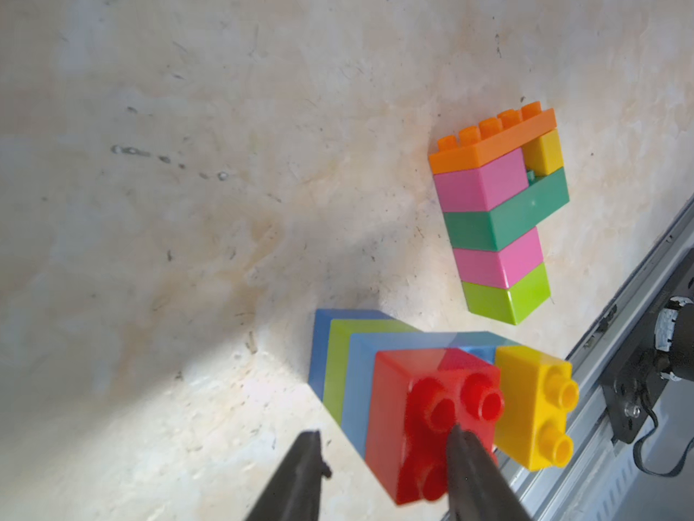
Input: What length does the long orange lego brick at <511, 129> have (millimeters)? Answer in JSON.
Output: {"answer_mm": 65}
